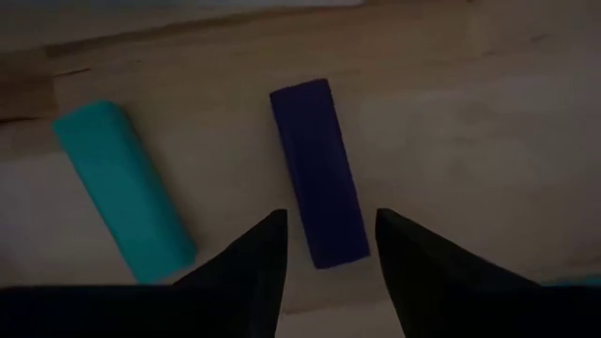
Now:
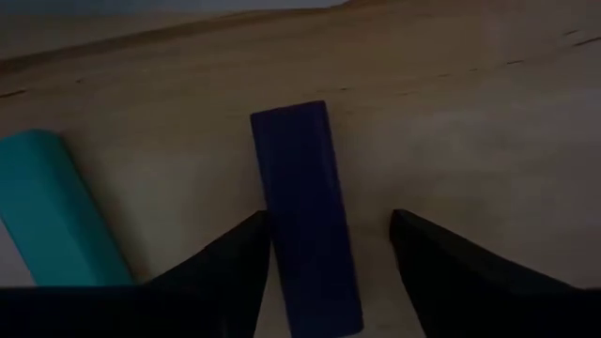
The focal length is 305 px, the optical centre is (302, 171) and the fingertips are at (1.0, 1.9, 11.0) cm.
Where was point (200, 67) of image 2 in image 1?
[232, 52]
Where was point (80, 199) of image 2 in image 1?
[141, 159]
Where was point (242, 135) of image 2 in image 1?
[264, 108]
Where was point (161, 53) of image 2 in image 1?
[201, 40]
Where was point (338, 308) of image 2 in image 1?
[347, 236]
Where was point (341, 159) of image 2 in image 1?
[344, 125]
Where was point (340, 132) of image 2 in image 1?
[343, 104]
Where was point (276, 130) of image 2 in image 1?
[292, 108]
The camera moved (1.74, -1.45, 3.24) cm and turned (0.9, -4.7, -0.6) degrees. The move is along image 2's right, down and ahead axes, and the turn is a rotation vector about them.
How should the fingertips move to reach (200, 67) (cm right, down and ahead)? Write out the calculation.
Same point in image 1: (232, 52)
Lens distortion: small
With the camera's turn undone = (232, 52) rotated by (-0.9, 4.7, 0.6) degrees = (259, 59)
Shift in x = 259 - 200 = 59 px
Pixels from centre = 259 - 302 = -43 px
Depth = (focal length × move right - pixels from centre × move ahead) / shift = (305 × 1.74 - (-43) × 3.24) / 59 = (530.7 - (-139.32)) / 59 = 670.02 / 59 = 11.4 cm
Right of the camera = (x - centre x) × depth / focal length = (200 - 302) × 11.4 / 305 = -3.8 cm
Down from the camera = (y - centre y) × depth / focal length = (67 - 171) × 11.4 / 305 = -3.9 cm
From the fingertips = (right, down, depth) - fingertips = (-3.8, -3.9, 11.4) - (1.0, 1.9, 11.0) = (-4.8, -5.8, 0.4) cm
Between the fingers? no
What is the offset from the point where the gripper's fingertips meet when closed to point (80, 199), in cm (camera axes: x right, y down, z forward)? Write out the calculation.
Same point in image 1: (141, 159)
Lens distortion: small
With the camera's turn undone = (141, 159) rotated by (-0.9, 4.7, 0.6) degrees = (172, 163)
Shift in x = 172 - 80 = 92 px
Pixels from centre = 172 - 302 = -130 px
Depth = (focal length × move right - pixels from centre × move ahead) / shift = (305 × 1.74 - (-130) × 3.24) / 92 = (530.7 - (-421.2)) / 92 = 951.9 / 92 = 10.3 cm
Right of the camera = (x - centre x) × depth / focal length = (80 - 302) × 10.3 / 305 = -7.5 cm
Down from the camera = (y - centre y) × depth / focal length = (199 - 171) × 10.3 / 305 = 0.9 cm
From the fingertips = (right, down, depth) - fingertips = (-7.5, 0.9, 10.3) - (1.0, 1.9, 11.0) = (-8.5, -1.0, -0.7) cm
Between the fingers? no
